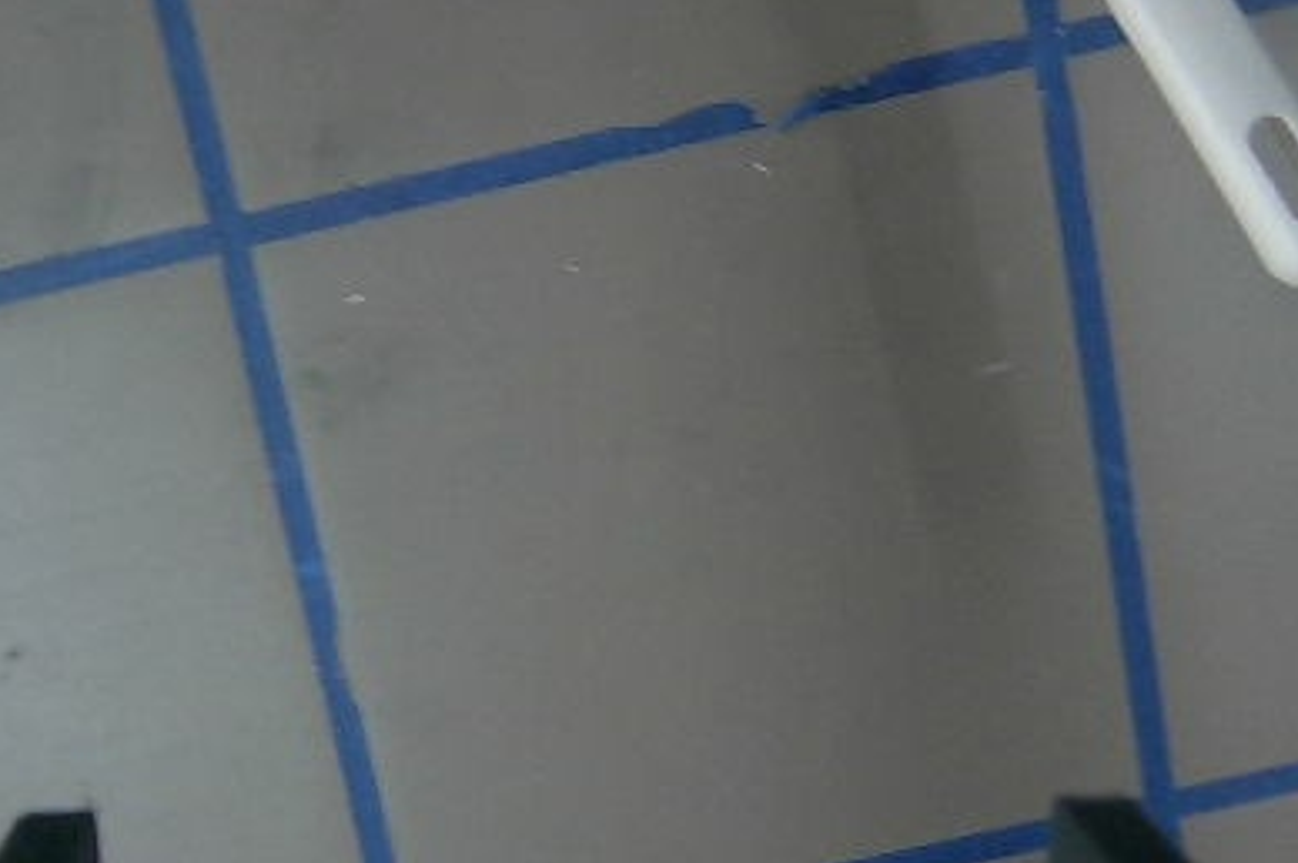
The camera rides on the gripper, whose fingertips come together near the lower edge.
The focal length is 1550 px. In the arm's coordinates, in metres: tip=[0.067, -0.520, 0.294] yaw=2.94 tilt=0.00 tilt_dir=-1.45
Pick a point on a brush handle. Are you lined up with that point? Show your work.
Brush handle: at (1272, 168)
Going straight down, the gripper lands at: (498, 384)
Gap right in the image ≈ 0.184 m
Gap up in the image ≈ 0.062 m
Image right, in the arm's axes = (cos(yaw), sin(yaw)) = (cos(2.94), sin(2.94)) = (-0.980, 0.200)
Image up, in the arm's axes = (-sin(yaw), cos(yaw)) = (-0.200, -0.980)
Move = gap right · image right + gap up · image up = 0.184 · (-0.980, 0.200) + 0.062 · (-0.200, -0.980) = (-0.193, -0.024) m
New position = tip + move = (0.067, -0.520) + (-0.193, -0.024) = (-0.126, -0.544) m
Distance to move = √((-0.193)² + (-0.024)²) = 0.194 m
Lined up (within 0.02 m)? 0.194 ≥ 0.02, so no
